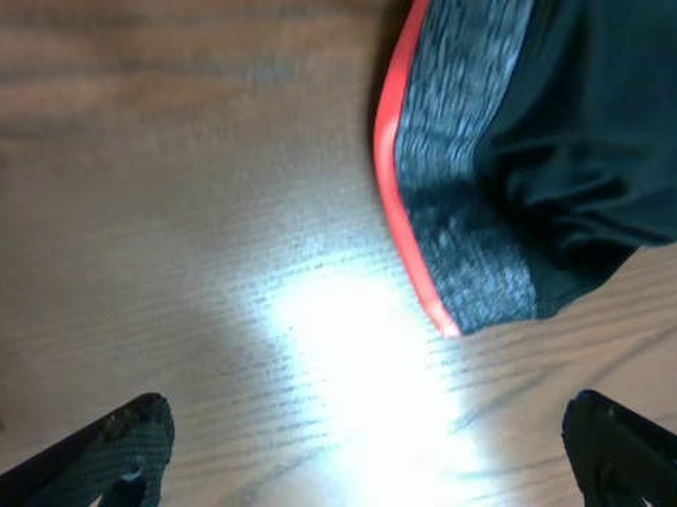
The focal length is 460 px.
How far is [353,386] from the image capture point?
236 millimetres

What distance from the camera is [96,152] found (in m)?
0.179

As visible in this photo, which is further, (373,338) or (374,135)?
(373,338)

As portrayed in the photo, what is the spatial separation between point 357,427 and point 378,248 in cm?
10.3

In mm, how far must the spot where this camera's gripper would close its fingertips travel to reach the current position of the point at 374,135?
119

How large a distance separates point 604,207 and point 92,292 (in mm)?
236

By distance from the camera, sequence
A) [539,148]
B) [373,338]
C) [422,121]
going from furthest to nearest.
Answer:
1. [373,338]
2. [539,148]
3. [422,121]

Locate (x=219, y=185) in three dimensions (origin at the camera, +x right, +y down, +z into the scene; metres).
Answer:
(-0.048, -0.028, 0.190)

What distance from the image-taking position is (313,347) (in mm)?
224

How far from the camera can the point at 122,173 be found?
7.19 inches

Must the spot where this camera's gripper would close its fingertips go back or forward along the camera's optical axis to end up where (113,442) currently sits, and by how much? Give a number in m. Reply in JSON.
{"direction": "back", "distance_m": 0.018}

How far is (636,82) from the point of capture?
19.4 cm

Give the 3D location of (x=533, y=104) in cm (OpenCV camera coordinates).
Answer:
(8.3, -6.3, 19.0)

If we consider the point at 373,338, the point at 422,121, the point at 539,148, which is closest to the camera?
the point at 422,121

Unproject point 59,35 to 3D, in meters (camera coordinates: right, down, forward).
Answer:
(-0.096, -0.075, 0.163)

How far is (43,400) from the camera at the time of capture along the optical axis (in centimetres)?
21.2

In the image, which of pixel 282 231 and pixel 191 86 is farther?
pixel 282 231

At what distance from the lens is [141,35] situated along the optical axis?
0.167 metres

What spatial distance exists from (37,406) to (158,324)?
0.219 feet

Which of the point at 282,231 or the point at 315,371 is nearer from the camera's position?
the point at 282,231

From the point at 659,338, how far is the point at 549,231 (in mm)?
126

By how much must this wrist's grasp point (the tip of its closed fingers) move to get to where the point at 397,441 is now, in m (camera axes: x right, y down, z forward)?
(0.027, 0.072, 0.160)

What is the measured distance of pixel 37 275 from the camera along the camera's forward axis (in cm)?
19.2

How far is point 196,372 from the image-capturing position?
0.219m

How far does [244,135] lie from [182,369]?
0.366 ft

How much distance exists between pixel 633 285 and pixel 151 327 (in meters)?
0.249

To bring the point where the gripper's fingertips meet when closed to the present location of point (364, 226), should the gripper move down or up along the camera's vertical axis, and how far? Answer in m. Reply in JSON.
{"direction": "up", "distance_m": 0.046}
